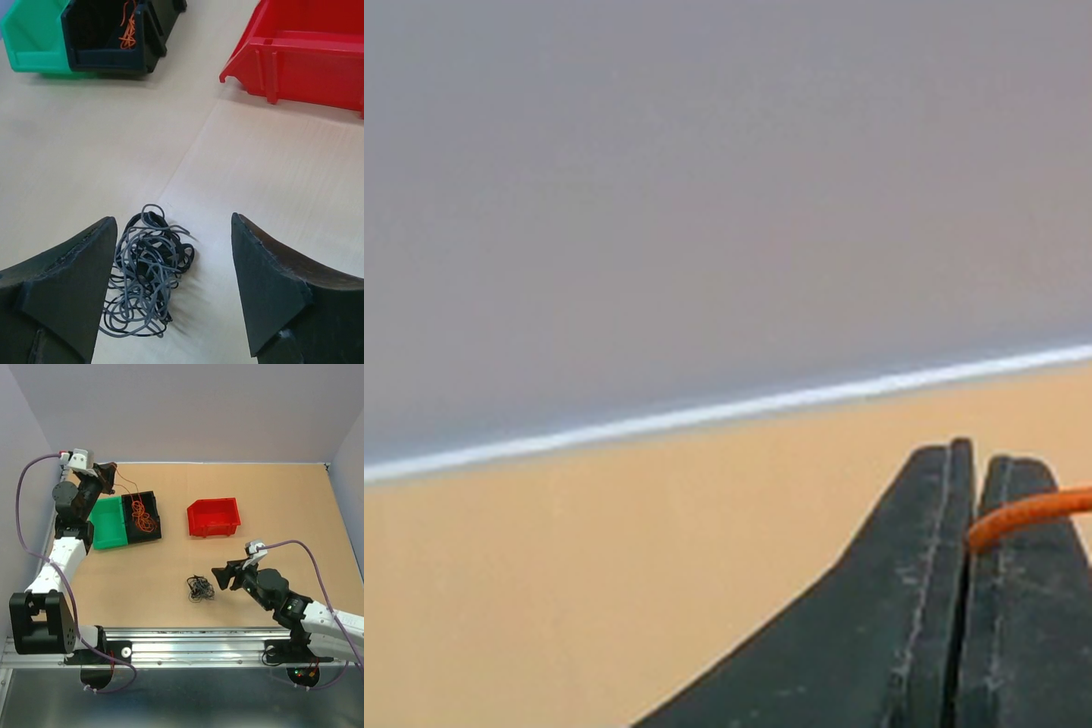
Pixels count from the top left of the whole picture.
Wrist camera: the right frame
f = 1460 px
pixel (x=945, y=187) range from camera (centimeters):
55.9
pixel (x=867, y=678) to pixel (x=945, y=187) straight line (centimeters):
48.5
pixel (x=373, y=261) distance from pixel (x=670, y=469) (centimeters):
13.6
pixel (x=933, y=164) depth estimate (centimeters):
54.9
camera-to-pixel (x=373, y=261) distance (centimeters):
53.3
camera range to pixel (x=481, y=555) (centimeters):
55.9
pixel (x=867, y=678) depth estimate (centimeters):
8.8
